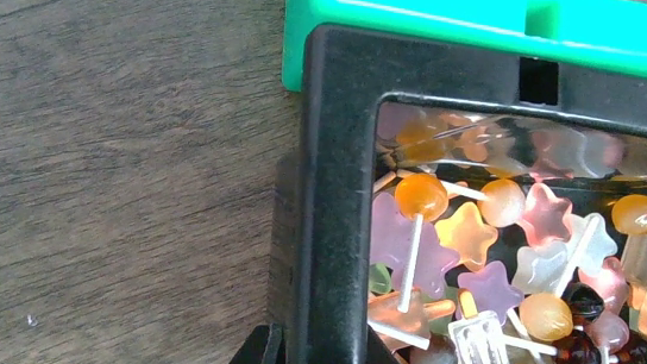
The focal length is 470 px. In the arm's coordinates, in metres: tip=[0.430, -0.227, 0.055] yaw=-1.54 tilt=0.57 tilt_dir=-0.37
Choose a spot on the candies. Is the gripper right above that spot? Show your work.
Candies: at (484, 272)
Spot straight below the gripper: (313, 350)
Error right in the image ≈ 0.061 m
Error up in the image ≈ 0.011 m
Image right, in the arm's axes = (cos(yaw), sin(yaw)) = (cos(-1.54), sin(-1.54)) = (0.031, -1.000)
Image up, in the arm's axes = (-sin(yaw), cos(yaw)) = (1.000, 0.031)
Move = error right * image right + error up * image up = 0.061 * (0.031, -1.000) + 0.011 * (1.000, 0.031) = (0.013, -0.061) m
Target = tip + move = (0.430, -0.227) + (0.013, -0.061) = (0.443, -0.288) m
Distance to move = sqrt(0.013^2 + (-0.061)^2) = 0.062 m
Lined up (within 0.02 m)? 0.062 >= 0.02, so no
